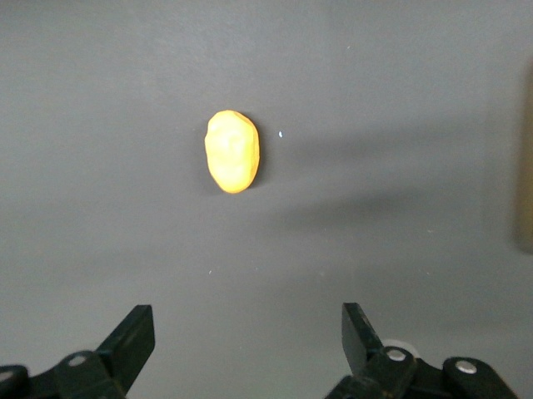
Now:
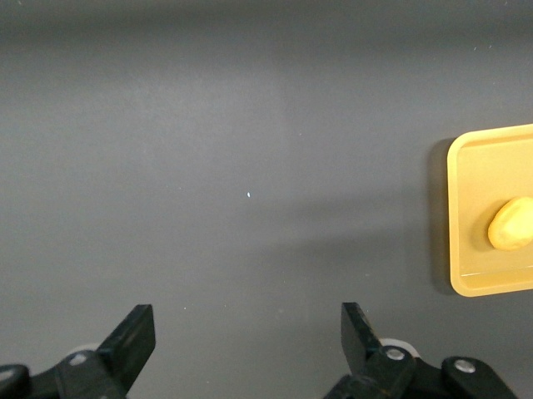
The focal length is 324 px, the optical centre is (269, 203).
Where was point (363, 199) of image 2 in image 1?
[431, 134]
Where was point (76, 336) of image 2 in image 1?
[94, 301]
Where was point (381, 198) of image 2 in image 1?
[456, 132]
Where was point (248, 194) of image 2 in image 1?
[280, 134]
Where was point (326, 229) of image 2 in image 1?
[380, 175]
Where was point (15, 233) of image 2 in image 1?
[9, 191]
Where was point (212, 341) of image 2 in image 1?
[243, 307]
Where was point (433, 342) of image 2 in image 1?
[507, 309]
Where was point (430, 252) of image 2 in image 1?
[516, 201]
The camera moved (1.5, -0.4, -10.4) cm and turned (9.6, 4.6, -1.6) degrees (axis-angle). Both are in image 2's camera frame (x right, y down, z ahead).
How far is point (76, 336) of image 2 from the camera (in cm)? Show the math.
In image 1: (94, 301)
Lens distortion: small
Without the rotation = (94, 301) rotated by (-9.6, -4.6, 1.6) degrees = (41, 365)
Disparity in x = 41 - 76 = -35 px
Pixels from centre = 41 - 269 = -228 px
Depth = (focal length × move right - pixels from centre × move ahead) / disparity = (324 × 1.5 - (-228) × (-10.4)) / (-35) = (486 - 2371.2) / (-35) = -1885.2 / (-35) = 53.9 cm
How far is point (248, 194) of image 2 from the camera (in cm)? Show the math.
In image 1: (280, 134)
Lens distortion: small
Without the rotation = (280, 134) rotated by (-9.6, -4.6, 1.6) degrees = (255, 189)
Disparity in x = 255 - 248 = 7 px, too small to triangulate
Depth by eye ≈ 50.6 cm
